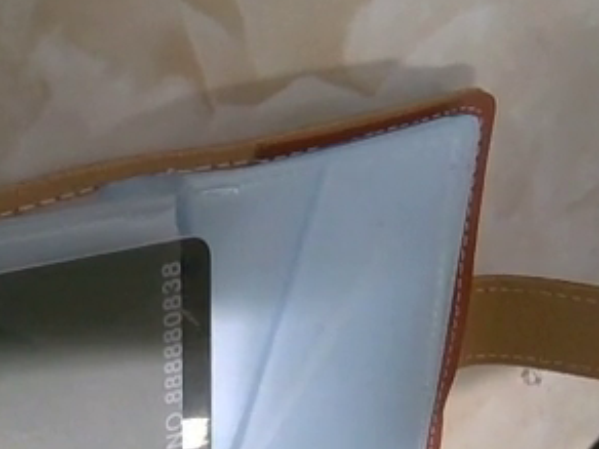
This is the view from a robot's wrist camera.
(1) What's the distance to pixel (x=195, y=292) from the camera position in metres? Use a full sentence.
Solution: Pixel (x=195, y=292) has a depth from the camera of 0.109 metres.
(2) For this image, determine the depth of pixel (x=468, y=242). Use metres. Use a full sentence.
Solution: The distance between the lens and pixel (x=468, y=242) is 0.160 metres.
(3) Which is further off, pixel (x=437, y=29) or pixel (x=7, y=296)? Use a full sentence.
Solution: Of pixel (x=437, y=29) and pixel (x=7, y=296), the more distant from the viewpoint is pixel (x=437, y=29).
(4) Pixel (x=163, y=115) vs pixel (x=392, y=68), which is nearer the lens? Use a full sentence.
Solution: In the depth comparison of pixel (x=163, y=115) and pixel (x=392, y=68), the closer one is pixel (x=163, y=115).
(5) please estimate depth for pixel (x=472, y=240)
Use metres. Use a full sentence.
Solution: The estimated depth of pixel (x=472, y=240) from the camera is 0.166 metres.
